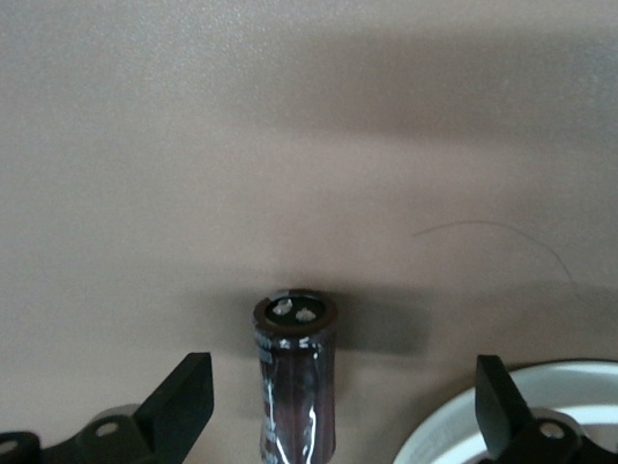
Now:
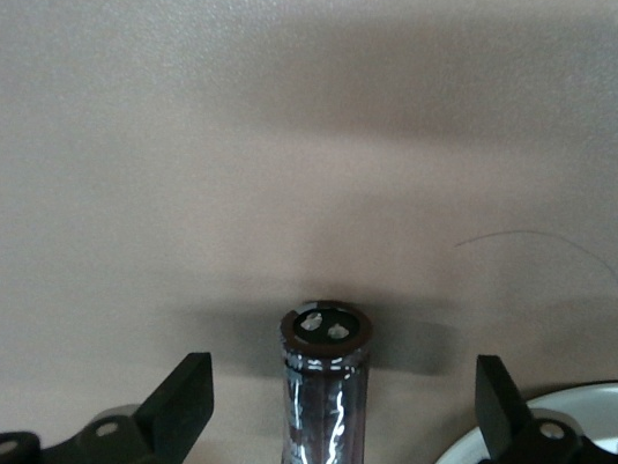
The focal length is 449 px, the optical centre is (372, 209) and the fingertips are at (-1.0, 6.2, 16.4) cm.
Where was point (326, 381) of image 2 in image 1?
[295, 359]
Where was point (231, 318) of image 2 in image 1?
[213, 307]
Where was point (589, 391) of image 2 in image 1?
[544, 370]
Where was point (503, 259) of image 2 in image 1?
[456, 248]
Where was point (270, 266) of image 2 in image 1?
[248, 258]
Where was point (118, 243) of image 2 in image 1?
[108, 240]
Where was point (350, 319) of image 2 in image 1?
[317, 304]
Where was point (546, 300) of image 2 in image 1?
[499, 285]
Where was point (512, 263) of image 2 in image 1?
[465, 251]
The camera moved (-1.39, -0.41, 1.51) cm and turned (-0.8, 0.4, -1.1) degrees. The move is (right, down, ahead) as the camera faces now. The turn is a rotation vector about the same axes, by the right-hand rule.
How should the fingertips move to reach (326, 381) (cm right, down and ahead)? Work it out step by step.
In image 1: (295, 359)
Lens distortion: small
With the camera's turn undone = (295, 359) rotated by (0.8, -0.4, 1.1) degrees = (289, 351)
Disparity in x = 289 - 326 = -37 px
Pixels from centre = 289 - 372 = -83 px
Depth = (focal length * move right - pixels from centre * move ahead) / disparity = (449 * (-1.39) - (-83) * 1.51) / (-37) = (-624.11 - (-125.33)) / (-37) = -498.78 / (-37) = 13.5 cm
Right of the camera = (x - centre x) * depth / focal length = (326 - 372) * 13.5 / 449 = -1.4 cm
Down from the camera = (y - centre y) * depth / focal length = (381 - 209) * 13.5 / 449 = 5.2 cm
Offset = (right, down, depth) - fingertips = (-1.4, 5.2, 13.5) - (-1.0, 6.2, 16.4) = (-0.4, -1.0, -2.9) cm
Between the fingers? maybe
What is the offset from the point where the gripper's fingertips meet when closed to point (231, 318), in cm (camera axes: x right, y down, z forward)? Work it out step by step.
In image 1: (213, 307)
Lens distortion: small
With the camera's turn undone = (213, 307) rotated by (0.8, -0.4, 1.1) degrees = (208, 298)
Disparity in x = 208 - 231 = -23 px
Pixels from centre = 208 - 372 = -164 px
Depth = (focal length * move right - pixels from centre * move ahead) / disparity = (449 * (-1.39) - (-164) * 1.51) / (-23) = (-624.11 - (-247.64)) / (-23) = -376.47 / (-23) = 16.4 cm
Right of the camera = (x - centre x) * depth / focal length = (231 - 372) * 16.4 / 449 = -5.2 cm
Down from the camera = (y - centre y) * depth / focal length = (318 - 209) * 16.4 / 449 = 4.0 cm
Offset = (right, down, depth) - fingertips = (-5.2, 4.0, 16.4) - (-1.0, 6.2, 16.4) = (-4.2, -2.2, 0.0) cm
Between the fingers? no
